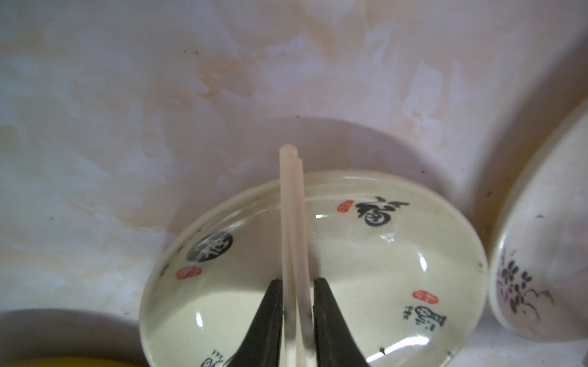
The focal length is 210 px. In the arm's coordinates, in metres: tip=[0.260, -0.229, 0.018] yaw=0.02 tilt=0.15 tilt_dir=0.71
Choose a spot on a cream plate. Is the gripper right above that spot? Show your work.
Cream plate: pixel (397, 251)
Spot straight below the gripper: (296, 292)
Gap right in the image ≈ 0.048 m
Gap up in the image ≈ 0.015 m
Image right, in the arm's axes = (cos(yaw), sin(yaw)) = (cos(0.02), sin(0.02)) = (1.000, 0.020)
Image up, in the arm's axes = (-sin(yaw), cos(yaw)) = (-0.020, 1.000)
Move = gap right * image right + gap up * image up = 0.048 * (1.000, 0.020) + 0.015 * (-0.020, 1.000) = (0.048, 0.016) m
Goal = tip + move = (0.260, -0.229) + (0.048, 0.016) = (0.308, -0.213) m
Distance to move = sqrt(0.048^2 + 0.016^2) = 0.051 m
Lined up (within 0.02 m)? 0.051 >= 0.02, so no
